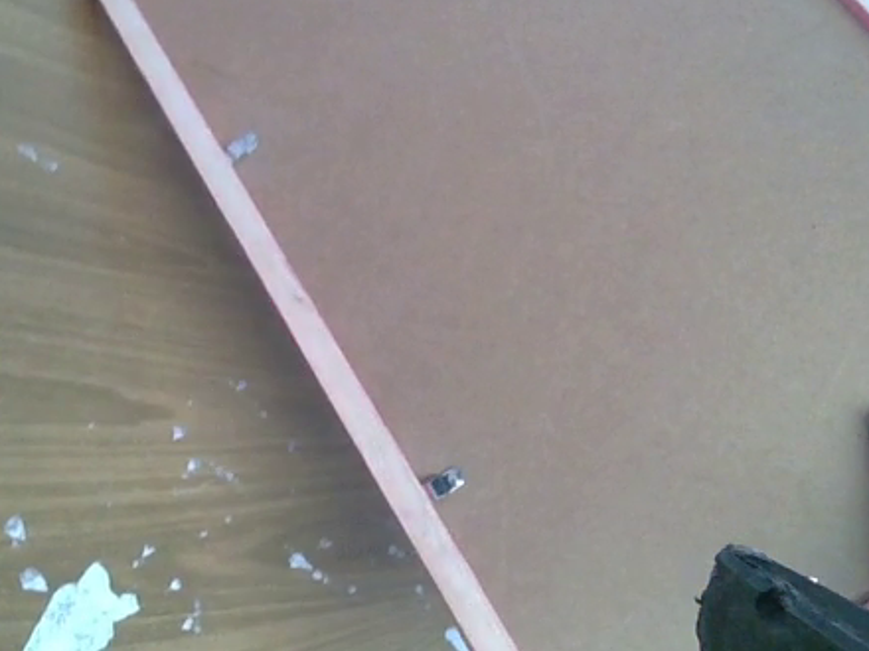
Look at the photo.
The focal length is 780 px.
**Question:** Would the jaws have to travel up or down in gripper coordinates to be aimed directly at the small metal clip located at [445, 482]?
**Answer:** down

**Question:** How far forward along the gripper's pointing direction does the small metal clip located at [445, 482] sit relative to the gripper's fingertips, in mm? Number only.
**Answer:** 180

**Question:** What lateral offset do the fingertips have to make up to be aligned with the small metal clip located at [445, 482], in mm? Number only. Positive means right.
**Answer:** 45

